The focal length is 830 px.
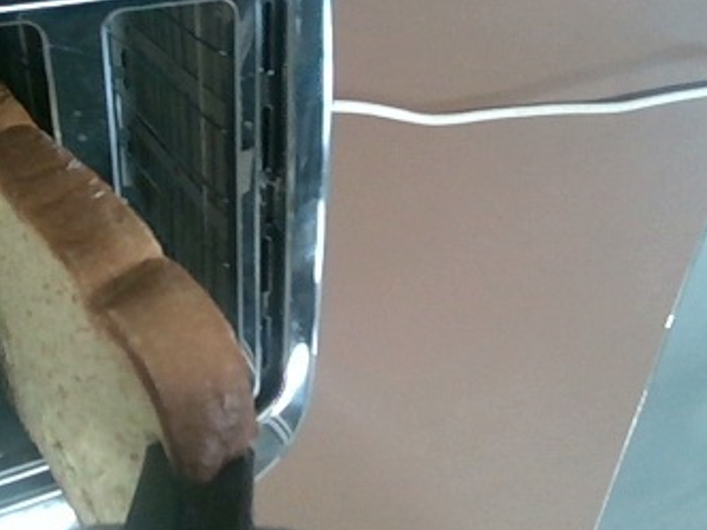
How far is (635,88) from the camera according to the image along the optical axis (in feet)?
1.983

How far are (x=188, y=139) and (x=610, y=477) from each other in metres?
0.708

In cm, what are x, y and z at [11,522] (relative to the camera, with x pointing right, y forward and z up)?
(-10.9, 25.8, -8.2)

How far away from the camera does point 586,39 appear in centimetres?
55.6

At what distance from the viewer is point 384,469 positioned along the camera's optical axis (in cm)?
66.6

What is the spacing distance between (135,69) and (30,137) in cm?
12.4

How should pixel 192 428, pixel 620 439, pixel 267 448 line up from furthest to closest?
pixel 620 439 → pixel 267 448 → pixel 192 428

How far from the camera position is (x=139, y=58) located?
0.291 meters

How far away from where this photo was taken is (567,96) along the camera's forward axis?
0.575 m

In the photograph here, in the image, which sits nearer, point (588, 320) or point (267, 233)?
point (267, 233)

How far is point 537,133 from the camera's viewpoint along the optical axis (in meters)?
0.576

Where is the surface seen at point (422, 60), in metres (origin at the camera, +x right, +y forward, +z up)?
(0.041, 0.495, 0.123)

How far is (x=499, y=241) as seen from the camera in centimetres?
60.9

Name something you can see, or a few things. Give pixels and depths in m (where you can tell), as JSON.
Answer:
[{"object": "toaster", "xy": [275, 24], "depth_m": 0.229}, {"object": "white cord", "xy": [531, 111]}, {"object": "bread", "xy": [73, 320], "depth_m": 0.157}]

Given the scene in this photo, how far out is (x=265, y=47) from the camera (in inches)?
9.17

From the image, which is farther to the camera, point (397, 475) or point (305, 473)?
point (397, 475)

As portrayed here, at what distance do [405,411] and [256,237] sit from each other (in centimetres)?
39.9

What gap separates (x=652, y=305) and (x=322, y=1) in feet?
1.958
